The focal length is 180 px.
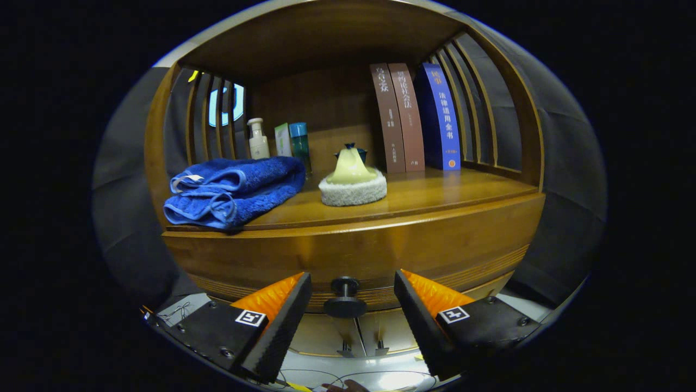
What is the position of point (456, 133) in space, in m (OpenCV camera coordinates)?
(0.193, -0.149, 0.263)

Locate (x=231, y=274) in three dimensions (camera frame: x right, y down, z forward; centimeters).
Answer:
(-12.4, 8.5, 13.9)

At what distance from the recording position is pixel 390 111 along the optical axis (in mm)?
271

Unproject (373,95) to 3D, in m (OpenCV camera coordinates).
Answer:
(0.059, -0.338, 0.401)

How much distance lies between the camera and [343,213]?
15.6cm

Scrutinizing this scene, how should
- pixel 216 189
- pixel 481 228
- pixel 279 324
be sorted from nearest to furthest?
pixel 279 324, pixel 481 228, pixel 216 189

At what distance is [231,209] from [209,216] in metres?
0.04

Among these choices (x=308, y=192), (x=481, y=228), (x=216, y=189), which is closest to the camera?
(x=481, y=228)

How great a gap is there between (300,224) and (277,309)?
0.08 meters

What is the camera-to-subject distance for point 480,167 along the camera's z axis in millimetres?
263

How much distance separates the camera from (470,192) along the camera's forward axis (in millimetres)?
165

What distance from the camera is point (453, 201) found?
148 mm

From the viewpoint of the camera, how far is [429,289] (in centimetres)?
9.9

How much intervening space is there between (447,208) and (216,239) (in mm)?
216

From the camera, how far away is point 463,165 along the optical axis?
315 millimetres

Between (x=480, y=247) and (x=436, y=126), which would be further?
(x=436, y=126)

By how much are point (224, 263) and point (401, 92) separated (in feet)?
1.28

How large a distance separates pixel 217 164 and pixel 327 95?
351mm

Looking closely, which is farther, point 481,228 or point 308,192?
point 308,192

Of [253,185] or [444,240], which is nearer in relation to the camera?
[444,240]

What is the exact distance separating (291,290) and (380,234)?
0.08 metres

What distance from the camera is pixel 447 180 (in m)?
0.22

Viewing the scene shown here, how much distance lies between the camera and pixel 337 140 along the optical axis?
0.45 meters
